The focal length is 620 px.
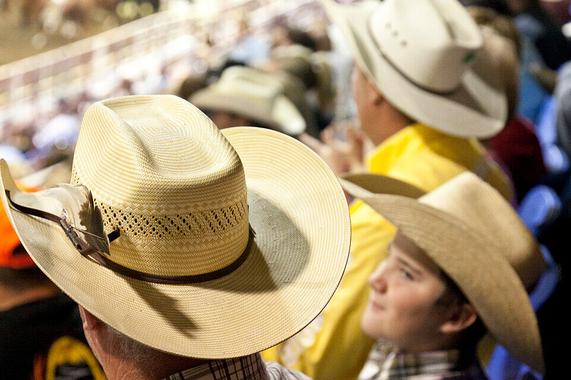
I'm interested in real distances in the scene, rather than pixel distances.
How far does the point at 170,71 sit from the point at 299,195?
12.5ft

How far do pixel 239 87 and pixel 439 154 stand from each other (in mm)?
1499

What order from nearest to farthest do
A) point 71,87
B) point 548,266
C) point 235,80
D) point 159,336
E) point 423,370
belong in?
point 159,336 < point 423,370 < point 548,266 < point 235,80 < point 71,87

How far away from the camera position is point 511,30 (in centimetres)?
375

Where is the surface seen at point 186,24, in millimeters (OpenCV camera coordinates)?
(-965, -1606, 6002)

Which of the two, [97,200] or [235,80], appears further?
[235,80]

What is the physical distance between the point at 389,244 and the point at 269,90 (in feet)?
6.78

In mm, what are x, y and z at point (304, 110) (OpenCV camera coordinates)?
(123, -513, 4011)

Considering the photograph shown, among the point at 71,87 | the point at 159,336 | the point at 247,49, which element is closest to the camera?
the point at 159,336

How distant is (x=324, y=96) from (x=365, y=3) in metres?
1.90

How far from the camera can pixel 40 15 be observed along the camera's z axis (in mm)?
6083

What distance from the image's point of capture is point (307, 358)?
1.68 meters

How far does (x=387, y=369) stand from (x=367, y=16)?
152 cm

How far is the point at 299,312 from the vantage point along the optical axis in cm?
97

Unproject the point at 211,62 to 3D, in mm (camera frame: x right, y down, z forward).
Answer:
(-555, -958, 4654)

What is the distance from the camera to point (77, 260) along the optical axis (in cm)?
95

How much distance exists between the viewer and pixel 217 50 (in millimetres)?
4984

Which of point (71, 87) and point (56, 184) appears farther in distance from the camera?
point (71, 87)

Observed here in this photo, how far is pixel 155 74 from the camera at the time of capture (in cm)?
458

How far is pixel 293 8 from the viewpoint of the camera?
6443mm

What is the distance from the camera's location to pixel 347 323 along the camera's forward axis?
5.64ft

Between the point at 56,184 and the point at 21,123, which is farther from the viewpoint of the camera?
the point at 21,123

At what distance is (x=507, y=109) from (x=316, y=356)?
1.55 m
